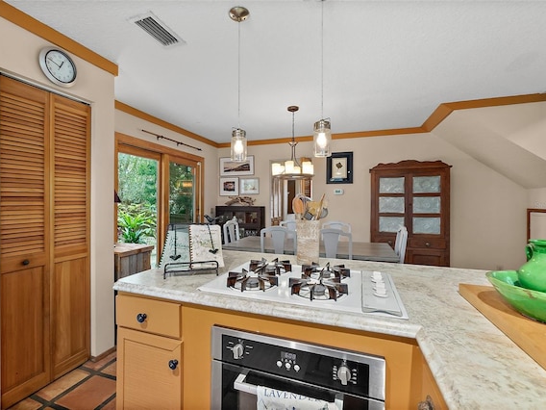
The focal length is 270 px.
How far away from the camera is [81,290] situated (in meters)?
1.94

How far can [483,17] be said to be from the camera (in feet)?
5.49

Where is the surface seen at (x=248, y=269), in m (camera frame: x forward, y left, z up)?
(1.35, 0.13, -0.33)

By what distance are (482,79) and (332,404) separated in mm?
2968

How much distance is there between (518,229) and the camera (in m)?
3.81

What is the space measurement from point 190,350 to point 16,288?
134 cm

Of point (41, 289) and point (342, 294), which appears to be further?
point (41, 289)

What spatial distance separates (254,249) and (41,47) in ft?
7.78

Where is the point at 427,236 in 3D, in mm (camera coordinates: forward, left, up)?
(3957, -2227, -453)

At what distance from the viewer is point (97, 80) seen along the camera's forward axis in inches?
79.1

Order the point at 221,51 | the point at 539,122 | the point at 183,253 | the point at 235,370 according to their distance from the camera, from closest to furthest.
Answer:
the point at 235,370
the point at 183,253
the point at 221,51
the point at 539,122

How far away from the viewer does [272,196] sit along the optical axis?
15.9 ft

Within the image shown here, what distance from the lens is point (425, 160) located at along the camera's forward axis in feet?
13.4

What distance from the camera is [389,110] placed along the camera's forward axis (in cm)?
335

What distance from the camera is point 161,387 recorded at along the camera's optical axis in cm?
106

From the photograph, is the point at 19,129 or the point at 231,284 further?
the point at 19,129

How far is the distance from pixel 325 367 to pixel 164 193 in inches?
137

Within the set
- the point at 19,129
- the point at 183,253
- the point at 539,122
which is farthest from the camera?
the point at 539,122

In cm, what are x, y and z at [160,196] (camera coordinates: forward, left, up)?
(376, 164, 12)

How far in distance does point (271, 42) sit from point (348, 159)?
114 inches

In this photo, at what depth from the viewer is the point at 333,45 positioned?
193 centimetres

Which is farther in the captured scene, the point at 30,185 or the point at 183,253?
the point at 30,185

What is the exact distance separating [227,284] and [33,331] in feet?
5.00
